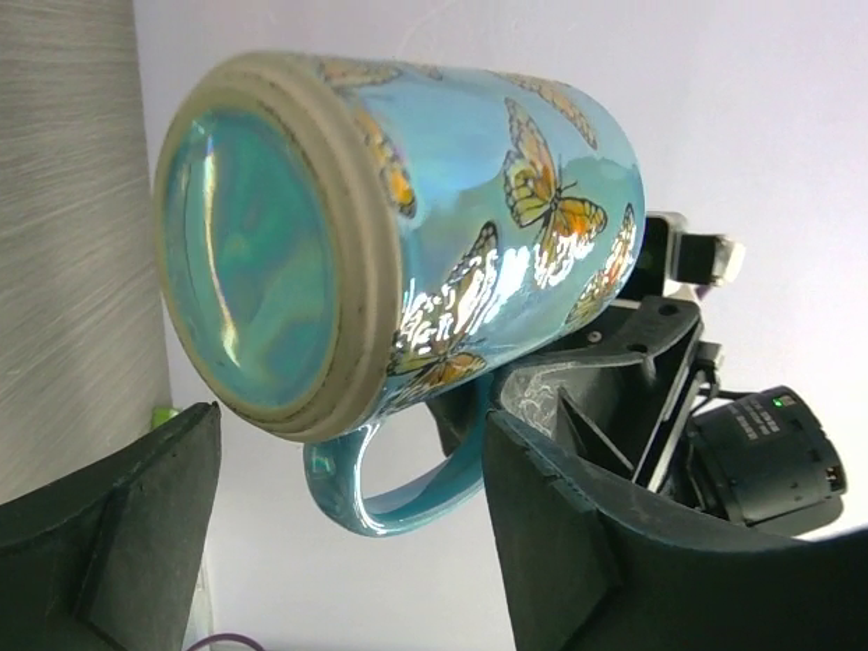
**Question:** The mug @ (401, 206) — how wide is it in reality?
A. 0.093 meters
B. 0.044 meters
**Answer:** A. 0.093 meters

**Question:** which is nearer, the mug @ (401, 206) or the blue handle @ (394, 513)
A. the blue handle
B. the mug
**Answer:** B. the mug

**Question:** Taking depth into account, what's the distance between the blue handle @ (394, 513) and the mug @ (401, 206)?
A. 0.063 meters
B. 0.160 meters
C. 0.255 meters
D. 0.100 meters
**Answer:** D. 0.100 meters

